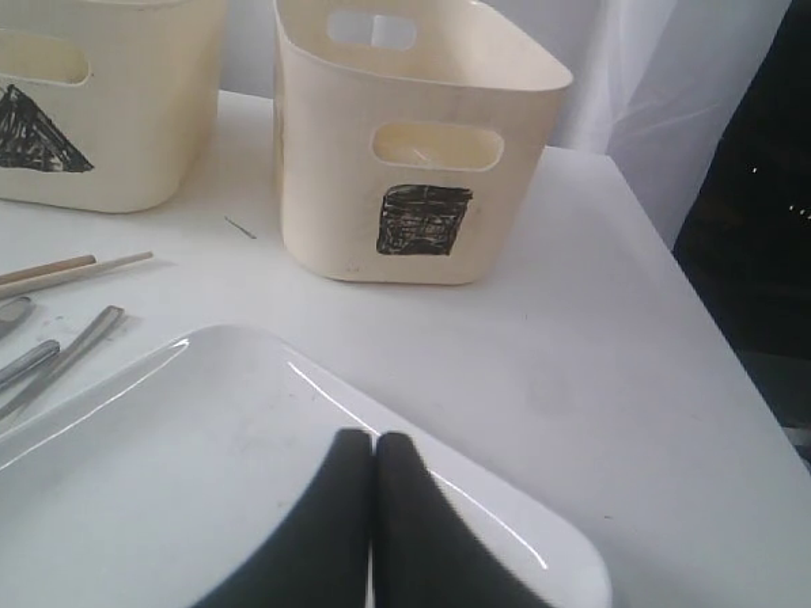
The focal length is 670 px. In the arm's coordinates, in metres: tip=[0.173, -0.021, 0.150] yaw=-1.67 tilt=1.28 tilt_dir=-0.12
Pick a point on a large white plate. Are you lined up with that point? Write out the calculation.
Large white plate: pixel (186, 463)
Spot straight below the gripper: below the picture
Error right in the picture ≈ -0.066 m
Error up in the picture ≈ 0.117 m
Picture right, in the arm's axes = (cos(yaw), sin(yaw)) = (cos(-1.67), sin(-1.67)) = (-0.099, -0.995)
Picture up, in the arm's axes = (-sin(yaw), cos(yaw)) = (0.995, -0.099)
Move = error right * picture right + error up * picture up = -0.066 * (-0.099, -0.995) + 0.117 * (0.995, -0.099) = (0.123, 0.054) m
Goal = tip + move = (0.173, -0.021) + (0.123, 0.054) = (0.296, 0.033) m
Distance to move = sqrt(0.123^2 + 0.054^2) = 0.134 m
Lined up (within 0.02 m)? 0.134 >= 0.02, so no
